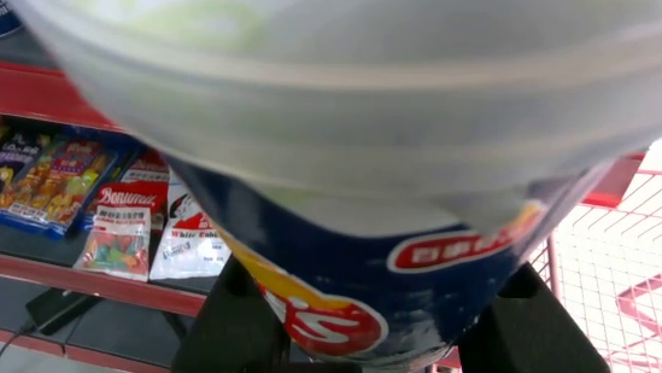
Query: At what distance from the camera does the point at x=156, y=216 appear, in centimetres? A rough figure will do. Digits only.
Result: 69
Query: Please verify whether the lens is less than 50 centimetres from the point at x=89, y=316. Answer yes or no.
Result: No
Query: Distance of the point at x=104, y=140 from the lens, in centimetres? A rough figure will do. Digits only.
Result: 80
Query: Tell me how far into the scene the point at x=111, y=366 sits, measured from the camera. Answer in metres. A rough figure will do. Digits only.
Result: 1.01
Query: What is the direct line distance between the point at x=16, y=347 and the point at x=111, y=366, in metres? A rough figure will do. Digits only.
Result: 0.26
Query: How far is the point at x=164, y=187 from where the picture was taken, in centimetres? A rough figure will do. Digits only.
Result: 71
